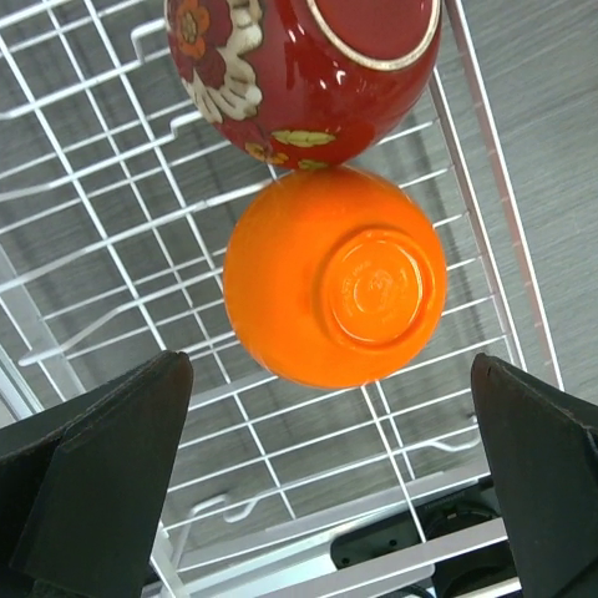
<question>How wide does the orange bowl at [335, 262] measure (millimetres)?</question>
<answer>Looks like 105 mm.</answer>
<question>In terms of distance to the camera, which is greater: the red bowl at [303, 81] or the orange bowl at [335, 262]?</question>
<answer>The orange bowl is the farther one.</answer>
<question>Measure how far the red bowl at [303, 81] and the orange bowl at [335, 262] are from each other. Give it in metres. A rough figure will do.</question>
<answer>roughly 0.07 m</answer>
